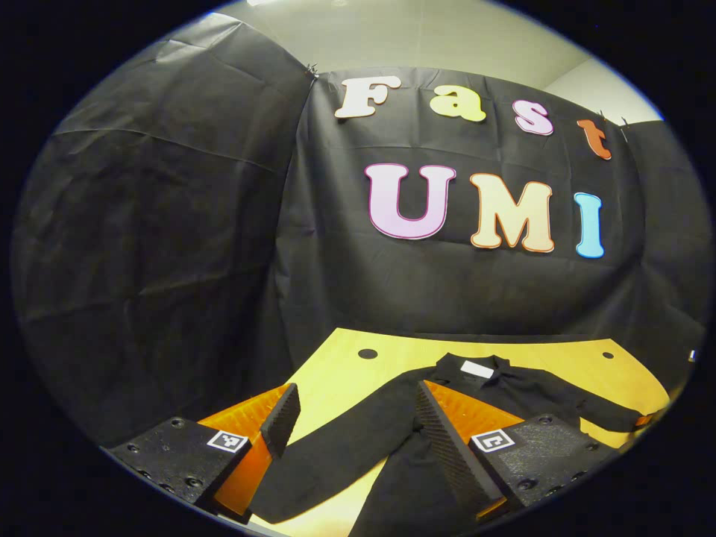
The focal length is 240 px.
Quick one: the spot at [186, 234] or the spot at [291, 345], which is farther out from the camera?
Answer:
The spot at [291, 345]
nearer the camera? the spot at [179, 167] or the spot at [409, 120]
Answer:
The spot at [179, 167]
Quick one: depth of the spot at [439, 278]?
Answer:
752 mm
